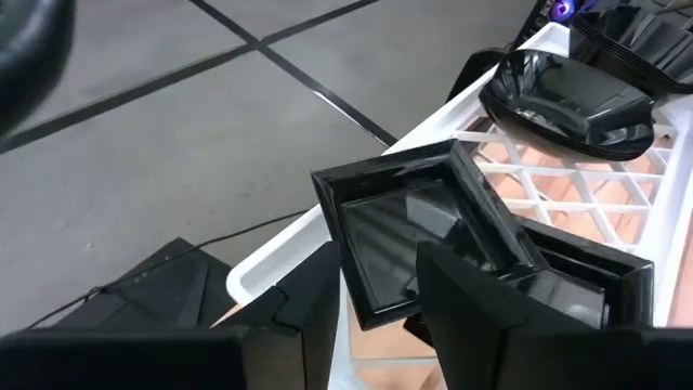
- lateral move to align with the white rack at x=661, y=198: right 17.3 centimetres
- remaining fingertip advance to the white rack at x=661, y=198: 9.5 centimetres
